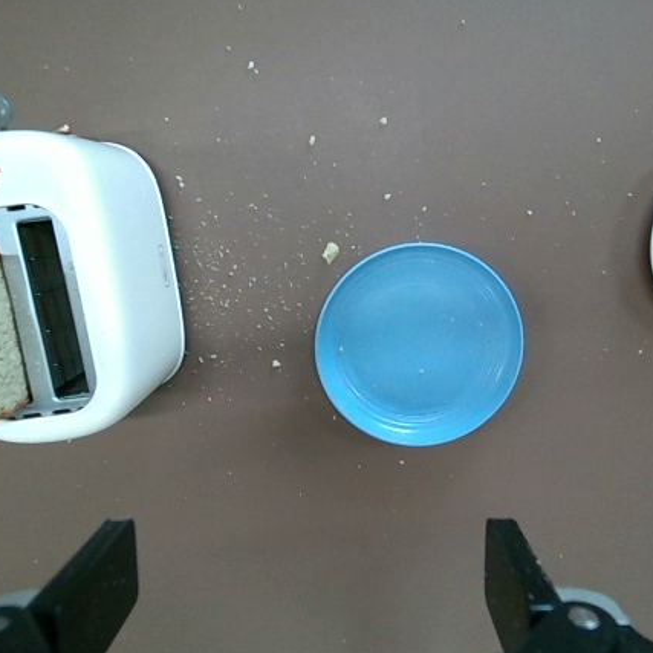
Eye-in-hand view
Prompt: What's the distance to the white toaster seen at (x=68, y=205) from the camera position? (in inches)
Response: 15.7 in

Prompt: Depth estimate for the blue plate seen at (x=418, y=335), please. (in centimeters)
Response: 57.8 cm

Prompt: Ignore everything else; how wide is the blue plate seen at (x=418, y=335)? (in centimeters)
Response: 19.8 cm

